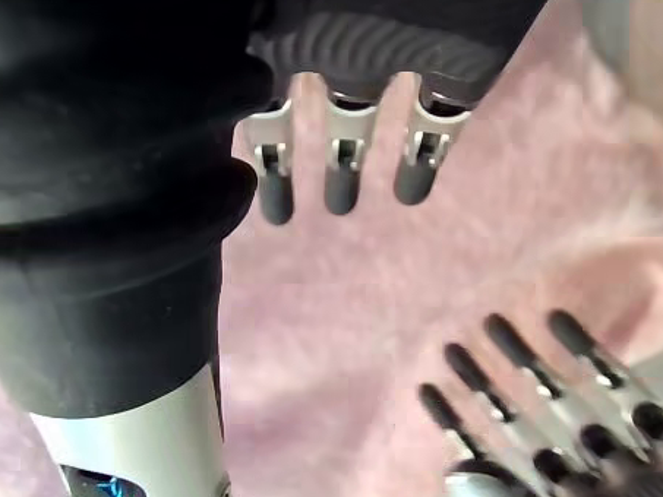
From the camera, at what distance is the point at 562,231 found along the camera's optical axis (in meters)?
0.304

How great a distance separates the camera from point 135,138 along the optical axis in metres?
0.050

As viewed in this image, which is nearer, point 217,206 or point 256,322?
point 217,206

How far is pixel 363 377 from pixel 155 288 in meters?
0.266

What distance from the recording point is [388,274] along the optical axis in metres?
0.293

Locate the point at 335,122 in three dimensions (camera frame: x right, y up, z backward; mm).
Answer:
(1, 41, -147)

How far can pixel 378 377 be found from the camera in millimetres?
310

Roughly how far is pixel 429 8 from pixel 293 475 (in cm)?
32.3

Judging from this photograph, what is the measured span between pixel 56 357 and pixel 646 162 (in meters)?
0.361

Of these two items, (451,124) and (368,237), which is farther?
(368,237)

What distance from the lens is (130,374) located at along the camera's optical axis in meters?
0.065

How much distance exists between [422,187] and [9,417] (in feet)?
0.927

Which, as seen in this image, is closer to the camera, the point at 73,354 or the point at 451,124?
the point at 73,354

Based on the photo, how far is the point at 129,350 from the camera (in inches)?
2.48

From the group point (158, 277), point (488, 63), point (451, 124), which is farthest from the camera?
point (451, 124)

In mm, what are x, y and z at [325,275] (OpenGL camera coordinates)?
(-4, -17, -286)

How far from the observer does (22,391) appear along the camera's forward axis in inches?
2.59

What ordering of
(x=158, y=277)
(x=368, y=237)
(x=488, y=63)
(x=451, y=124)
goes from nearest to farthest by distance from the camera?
(x=158, y=277)
(x=488, y=63)
(x=451, y=124)
(x=368, y=237)

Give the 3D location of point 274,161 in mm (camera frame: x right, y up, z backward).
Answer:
(-20, 30, -155)

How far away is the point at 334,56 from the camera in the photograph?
86 mm

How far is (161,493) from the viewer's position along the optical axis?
0.258 ft

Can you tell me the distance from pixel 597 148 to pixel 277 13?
30.1 cm

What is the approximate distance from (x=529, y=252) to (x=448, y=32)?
251 millimetres
